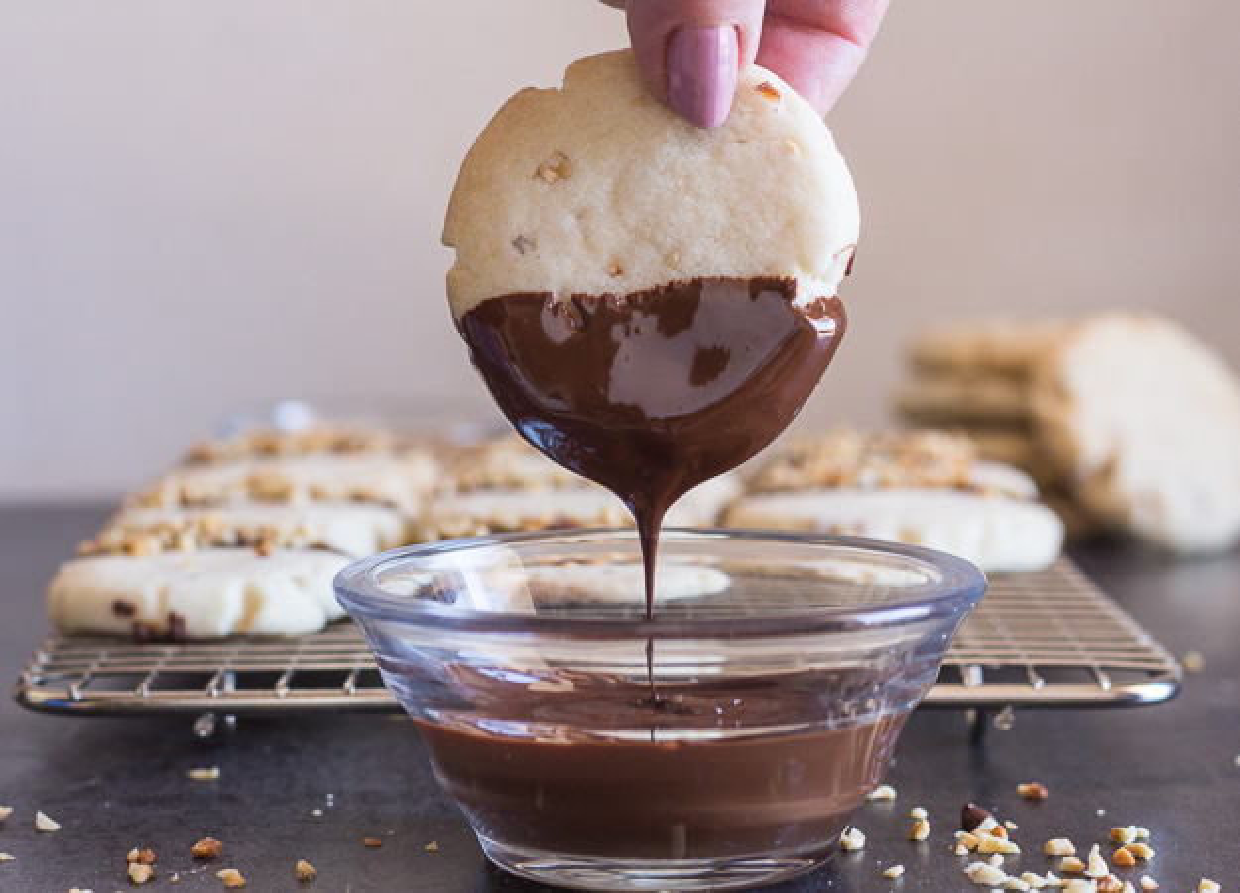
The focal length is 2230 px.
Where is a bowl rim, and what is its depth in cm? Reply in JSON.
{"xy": [780, 624], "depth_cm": 34.1}
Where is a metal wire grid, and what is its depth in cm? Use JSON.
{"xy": [340, 669], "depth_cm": 46.5}
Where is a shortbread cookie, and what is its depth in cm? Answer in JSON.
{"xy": [647, 193], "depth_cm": 36.3}
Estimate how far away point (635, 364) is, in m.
0.362
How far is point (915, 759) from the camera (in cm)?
44.3
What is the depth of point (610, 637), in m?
0.341
